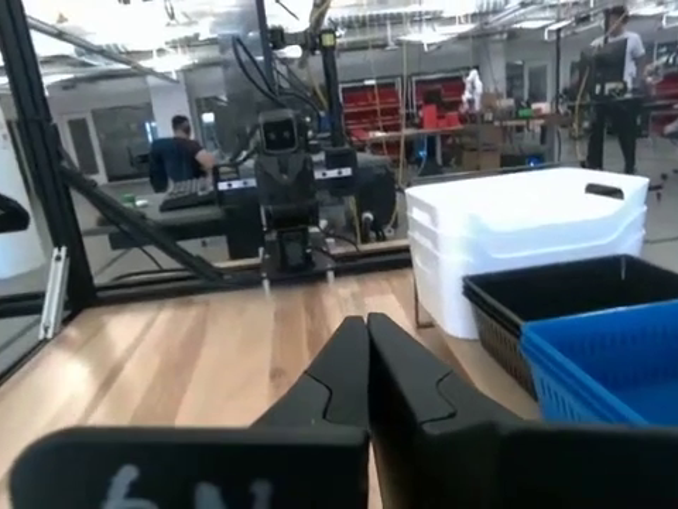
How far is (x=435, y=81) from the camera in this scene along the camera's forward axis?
447.9 cm

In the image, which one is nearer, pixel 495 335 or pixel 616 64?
pixel 495 335

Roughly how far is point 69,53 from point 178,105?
0.99 m

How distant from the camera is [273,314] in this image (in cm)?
59.9

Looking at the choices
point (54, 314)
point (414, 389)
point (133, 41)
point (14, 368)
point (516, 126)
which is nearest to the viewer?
point (414, 389)

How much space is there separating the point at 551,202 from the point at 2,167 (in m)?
3.84

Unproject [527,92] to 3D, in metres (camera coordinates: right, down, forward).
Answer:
(1.844, -1.586, 4.554)

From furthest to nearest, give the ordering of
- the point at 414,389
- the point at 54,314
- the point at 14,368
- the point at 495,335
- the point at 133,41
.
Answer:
the point at 133,41, the point at 54,314, the point at 14,368, the point at 495,335, the point at 414,389

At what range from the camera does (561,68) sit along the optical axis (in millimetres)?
4500

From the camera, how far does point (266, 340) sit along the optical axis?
1.741ft

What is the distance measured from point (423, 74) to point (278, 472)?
4828 mm

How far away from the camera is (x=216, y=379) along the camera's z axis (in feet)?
1.51

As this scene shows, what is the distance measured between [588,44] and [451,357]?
5.06 meters

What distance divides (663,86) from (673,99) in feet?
0.53

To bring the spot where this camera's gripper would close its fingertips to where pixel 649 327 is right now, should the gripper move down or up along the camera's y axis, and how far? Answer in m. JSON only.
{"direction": "down", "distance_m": 0.038}

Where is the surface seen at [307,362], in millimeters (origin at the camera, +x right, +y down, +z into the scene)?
(-34, 113, 476)

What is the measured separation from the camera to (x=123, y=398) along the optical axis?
17.45 inches

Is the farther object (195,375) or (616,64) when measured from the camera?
(616,64)

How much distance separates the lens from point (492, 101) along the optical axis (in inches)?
179.00

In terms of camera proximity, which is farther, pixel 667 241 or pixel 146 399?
pixel 667 241

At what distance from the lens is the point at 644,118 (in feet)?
14.75

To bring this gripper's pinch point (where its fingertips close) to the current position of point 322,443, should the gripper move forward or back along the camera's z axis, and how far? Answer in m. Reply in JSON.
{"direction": "back", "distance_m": 0.075}

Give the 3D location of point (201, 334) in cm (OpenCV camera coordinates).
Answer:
(-17.4, 10.1, 56.7)

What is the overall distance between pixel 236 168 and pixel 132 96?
3943 millimetres

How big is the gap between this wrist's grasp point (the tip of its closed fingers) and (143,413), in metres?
0.38

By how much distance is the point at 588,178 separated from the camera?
50.8cm

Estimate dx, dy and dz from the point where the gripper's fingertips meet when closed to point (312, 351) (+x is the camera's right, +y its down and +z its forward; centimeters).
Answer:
(-3.4, 8.6, 38.5)
